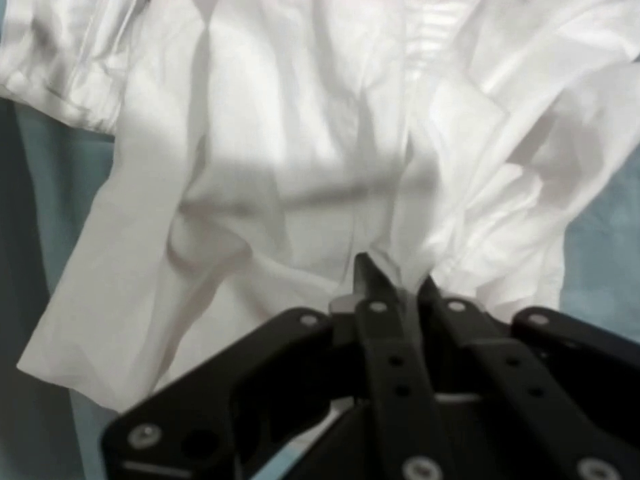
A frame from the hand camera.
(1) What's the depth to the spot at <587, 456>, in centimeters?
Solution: 7.3 cm
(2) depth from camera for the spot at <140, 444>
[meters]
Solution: 0.082 m
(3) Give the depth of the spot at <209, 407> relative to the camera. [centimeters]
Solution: 9.1 cm
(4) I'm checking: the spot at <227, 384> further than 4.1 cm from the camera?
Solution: Yes
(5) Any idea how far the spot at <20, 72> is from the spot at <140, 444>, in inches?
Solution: 12.3 in
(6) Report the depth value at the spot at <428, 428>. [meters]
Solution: 0.078 m
